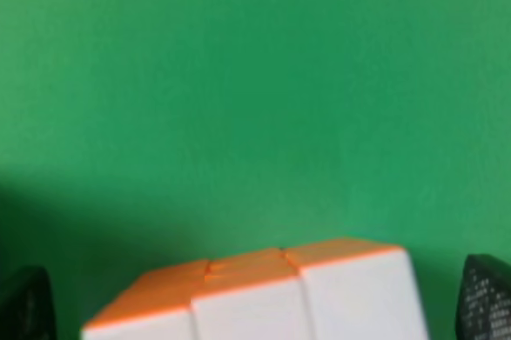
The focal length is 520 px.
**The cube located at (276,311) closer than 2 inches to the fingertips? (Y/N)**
Y

